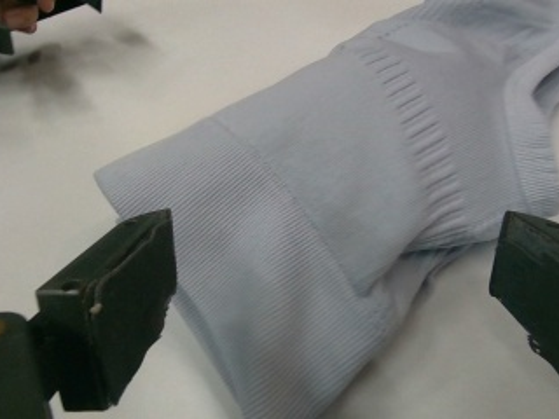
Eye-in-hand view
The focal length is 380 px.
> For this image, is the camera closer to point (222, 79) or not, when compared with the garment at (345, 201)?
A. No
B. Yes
A. No
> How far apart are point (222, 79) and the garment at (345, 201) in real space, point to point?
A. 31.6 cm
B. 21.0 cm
B. 21.0 cm
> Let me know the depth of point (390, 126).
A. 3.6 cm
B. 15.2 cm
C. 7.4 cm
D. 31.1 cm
B. 15.2 cm
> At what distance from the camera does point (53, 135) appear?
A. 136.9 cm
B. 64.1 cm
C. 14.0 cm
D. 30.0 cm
D. 30.0 cm
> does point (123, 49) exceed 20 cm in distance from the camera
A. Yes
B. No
A. Yes
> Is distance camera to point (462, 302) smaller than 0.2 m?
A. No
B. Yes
B. Yes
